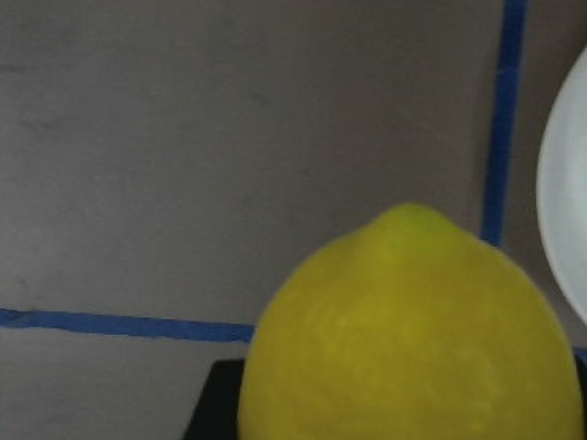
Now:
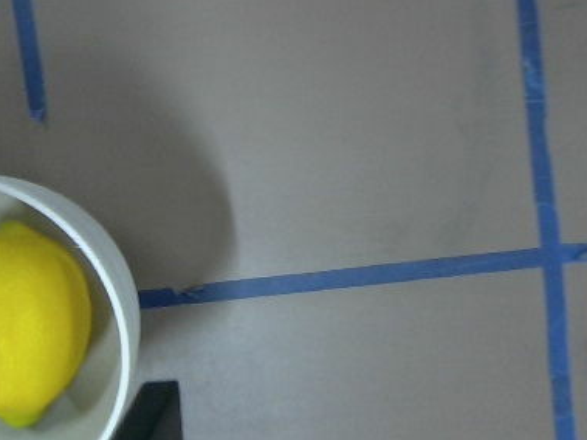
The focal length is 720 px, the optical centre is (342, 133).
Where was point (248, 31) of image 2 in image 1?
out of view
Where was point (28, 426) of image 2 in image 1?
out of view
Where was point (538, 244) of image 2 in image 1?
out of view
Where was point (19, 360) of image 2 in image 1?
out of view
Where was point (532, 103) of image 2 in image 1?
out of view
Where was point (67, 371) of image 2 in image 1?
out of view
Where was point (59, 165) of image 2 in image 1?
out of view
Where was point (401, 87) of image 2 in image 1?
out of view
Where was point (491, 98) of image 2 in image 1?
out of view
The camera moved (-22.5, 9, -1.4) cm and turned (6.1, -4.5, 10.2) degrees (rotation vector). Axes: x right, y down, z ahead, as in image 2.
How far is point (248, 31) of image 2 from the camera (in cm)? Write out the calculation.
Match in image 1: out of view, so can't triangulate
Estimated depth: about 34.7 cm
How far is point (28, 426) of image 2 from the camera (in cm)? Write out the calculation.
Match in image 1: out of view, so can't triangulate
Estimated depth: about 35.1 cm
